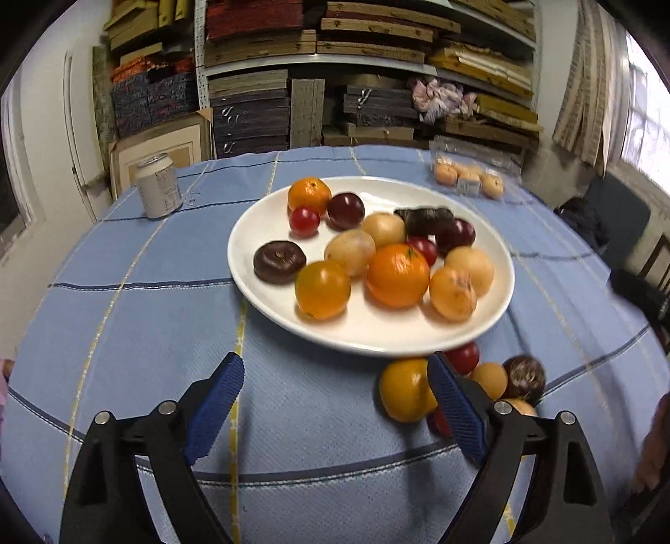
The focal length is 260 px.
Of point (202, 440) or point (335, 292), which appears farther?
point (335, 292)

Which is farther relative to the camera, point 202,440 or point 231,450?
point 231,450

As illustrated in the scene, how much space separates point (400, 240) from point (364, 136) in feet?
3.838

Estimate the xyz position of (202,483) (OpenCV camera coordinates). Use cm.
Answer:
(-7.8, 11.6, 10.1)

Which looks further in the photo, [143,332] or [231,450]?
[143,332]

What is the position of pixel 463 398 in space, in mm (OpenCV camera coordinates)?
(45, 40, 77)

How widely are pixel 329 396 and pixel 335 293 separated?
6.5 centimetres

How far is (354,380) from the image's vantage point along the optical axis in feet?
0.519

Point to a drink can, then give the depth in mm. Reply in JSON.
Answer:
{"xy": [158, 186], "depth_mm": 281}

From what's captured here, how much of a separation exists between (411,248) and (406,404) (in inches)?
4.14

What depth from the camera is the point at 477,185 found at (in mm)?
371

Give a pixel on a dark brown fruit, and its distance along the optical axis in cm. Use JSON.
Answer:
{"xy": [279, 262], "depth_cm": 19.4}

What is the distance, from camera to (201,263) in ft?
0.784

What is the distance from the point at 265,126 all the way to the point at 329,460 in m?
1.345

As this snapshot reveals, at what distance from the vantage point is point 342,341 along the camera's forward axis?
13.4 cm

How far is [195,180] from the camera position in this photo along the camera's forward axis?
0.415 m

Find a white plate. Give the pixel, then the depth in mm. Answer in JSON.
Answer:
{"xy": [268, 214], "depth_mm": 258}

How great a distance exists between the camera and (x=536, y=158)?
1.147 m

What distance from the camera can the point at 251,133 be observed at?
1083 mm

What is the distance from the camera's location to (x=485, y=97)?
0.941 meters
